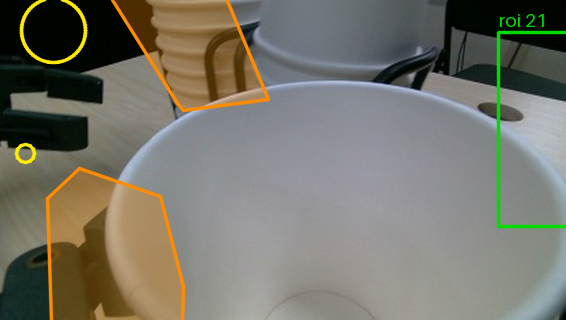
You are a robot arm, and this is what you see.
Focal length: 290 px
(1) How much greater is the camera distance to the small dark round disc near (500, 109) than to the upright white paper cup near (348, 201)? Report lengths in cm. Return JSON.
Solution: {"value_cm": 26.8}
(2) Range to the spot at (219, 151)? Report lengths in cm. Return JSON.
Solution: {"value_cm": 8.2}
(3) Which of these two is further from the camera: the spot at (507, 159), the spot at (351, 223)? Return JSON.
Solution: {"value": "spot at (351, 223)"}
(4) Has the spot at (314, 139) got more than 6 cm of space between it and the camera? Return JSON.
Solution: {"value": true}
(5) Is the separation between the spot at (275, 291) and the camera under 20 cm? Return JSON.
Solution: {"value": true}
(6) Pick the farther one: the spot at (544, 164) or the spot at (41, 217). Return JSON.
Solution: {"value": "spot at (41, 217)"}
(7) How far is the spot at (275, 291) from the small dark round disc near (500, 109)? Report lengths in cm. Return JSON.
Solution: {"value_cm": 39.2}
